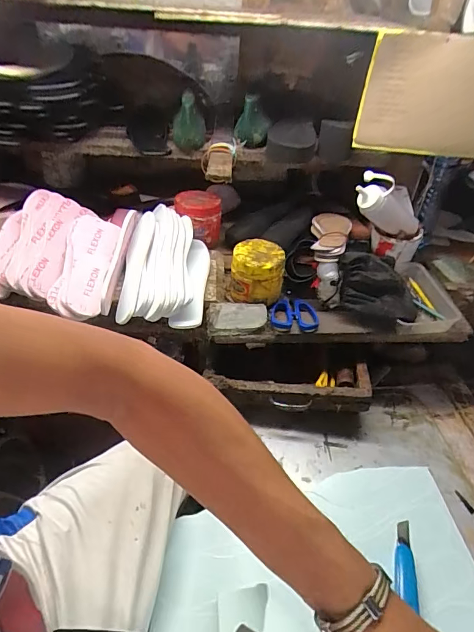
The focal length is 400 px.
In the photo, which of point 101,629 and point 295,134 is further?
point 295,134

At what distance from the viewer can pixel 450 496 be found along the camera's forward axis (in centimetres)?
65.2

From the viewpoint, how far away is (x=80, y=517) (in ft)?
1.792

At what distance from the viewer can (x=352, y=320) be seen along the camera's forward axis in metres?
0.702

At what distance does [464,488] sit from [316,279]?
43.0cm

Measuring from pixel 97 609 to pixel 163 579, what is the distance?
0.119 meters

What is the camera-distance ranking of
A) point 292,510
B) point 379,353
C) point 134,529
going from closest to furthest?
point 292,510
point 134,529
point 379,353

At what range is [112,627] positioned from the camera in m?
0.471

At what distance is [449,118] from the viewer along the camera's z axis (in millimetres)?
668

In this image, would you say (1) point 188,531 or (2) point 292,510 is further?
(1) point 188,531

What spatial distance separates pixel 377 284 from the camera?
0.712 metres

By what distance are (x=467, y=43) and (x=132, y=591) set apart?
92.9 cm

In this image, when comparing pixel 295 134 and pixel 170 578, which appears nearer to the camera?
pixel 170 578

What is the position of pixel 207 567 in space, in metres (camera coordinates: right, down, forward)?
(-0.041, 0.359, 0.566)

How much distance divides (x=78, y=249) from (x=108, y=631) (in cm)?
56.6

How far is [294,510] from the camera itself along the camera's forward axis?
292 millimetres

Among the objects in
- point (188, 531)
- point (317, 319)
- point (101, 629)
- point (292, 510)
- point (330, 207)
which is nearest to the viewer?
point (292, 510)

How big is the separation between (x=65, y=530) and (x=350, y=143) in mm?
774

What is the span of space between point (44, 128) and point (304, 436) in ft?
2.460

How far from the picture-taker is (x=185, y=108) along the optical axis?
30.86 inches

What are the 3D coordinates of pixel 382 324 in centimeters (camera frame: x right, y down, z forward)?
(25.3, 1.5, 69.1)

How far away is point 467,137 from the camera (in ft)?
2.256

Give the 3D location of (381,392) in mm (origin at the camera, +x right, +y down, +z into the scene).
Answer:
(292, 155, 802)
